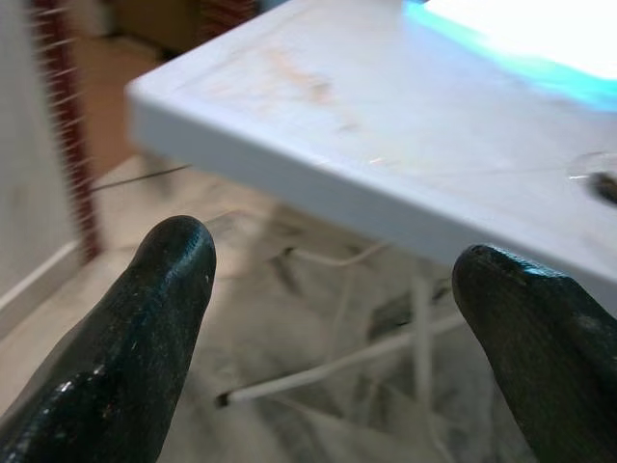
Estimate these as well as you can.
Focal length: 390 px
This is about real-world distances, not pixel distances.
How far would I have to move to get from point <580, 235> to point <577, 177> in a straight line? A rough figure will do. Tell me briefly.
Straight-line distance, point <580, 235> to point <577, 177>: 106 mm.
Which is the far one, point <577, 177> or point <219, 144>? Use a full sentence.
Checking point <577, 177> against point <219, 144>, the farther from the camera turns out to be point <577, 177>.
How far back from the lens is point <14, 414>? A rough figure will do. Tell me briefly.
Along the camera's viewing axis, point <14, 414> is 52 mm out.
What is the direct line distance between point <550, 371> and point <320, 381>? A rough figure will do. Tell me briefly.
The distance separating point <550, 371> and point <320, 381> is roughly 898 mm.
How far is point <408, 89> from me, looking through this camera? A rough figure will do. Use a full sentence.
Seen from the camera, point <408, 89> lies at a depth of 400 mm.
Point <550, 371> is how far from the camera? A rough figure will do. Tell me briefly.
Point <550, 371> appears at a camera distance of 67 mm.
